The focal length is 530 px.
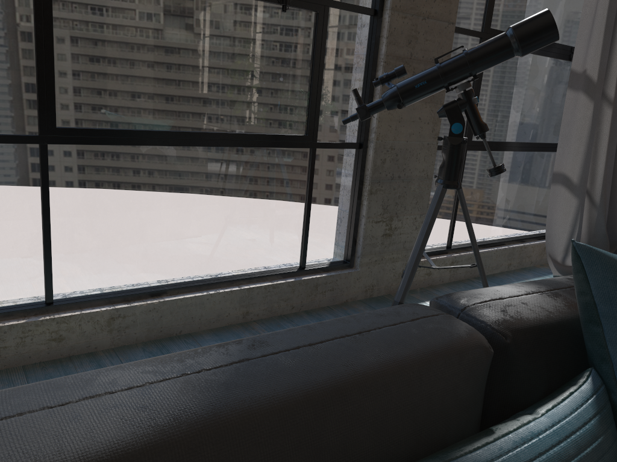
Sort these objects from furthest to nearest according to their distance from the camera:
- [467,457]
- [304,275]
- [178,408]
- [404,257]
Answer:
[404,257], [304,275], [467,457], [178,408]

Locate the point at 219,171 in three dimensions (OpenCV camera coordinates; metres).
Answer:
(-0.38, -0.25, 2.27)

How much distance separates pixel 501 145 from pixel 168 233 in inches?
84.6

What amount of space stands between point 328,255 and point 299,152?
57 centimetres

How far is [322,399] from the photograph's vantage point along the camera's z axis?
696 mm

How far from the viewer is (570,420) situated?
0.85m

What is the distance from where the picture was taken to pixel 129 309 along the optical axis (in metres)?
2.12

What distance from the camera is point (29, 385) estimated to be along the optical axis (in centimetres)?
64

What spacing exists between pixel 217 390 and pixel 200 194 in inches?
65.3

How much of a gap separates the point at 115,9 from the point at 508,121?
7.82 ft

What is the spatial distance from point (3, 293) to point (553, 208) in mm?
3144

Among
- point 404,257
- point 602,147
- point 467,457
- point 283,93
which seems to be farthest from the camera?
point 602,147

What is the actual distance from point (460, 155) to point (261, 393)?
1.58 metres

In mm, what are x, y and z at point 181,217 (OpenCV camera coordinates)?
(-529, -56, 2220)

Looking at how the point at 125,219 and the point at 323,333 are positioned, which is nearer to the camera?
the point at 323,333

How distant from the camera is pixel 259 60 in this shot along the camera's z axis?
2241mm

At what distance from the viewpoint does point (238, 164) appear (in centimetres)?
231

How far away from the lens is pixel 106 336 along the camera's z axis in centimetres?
209

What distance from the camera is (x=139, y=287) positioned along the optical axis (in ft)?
7.21

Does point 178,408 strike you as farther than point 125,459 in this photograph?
Yes

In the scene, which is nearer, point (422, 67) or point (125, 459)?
point (125, 459)

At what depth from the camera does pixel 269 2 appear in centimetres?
219

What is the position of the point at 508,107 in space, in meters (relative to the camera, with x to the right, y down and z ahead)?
(1.22, -0.76, 3.26)
